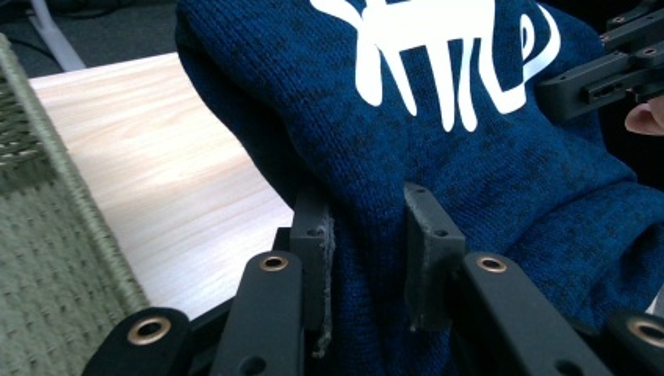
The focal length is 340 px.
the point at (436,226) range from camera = 7.7 cm
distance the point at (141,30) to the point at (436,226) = 188.0 cm
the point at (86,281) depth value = 24.3 cm
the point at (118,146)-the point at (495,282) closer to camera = the point at (495,282)
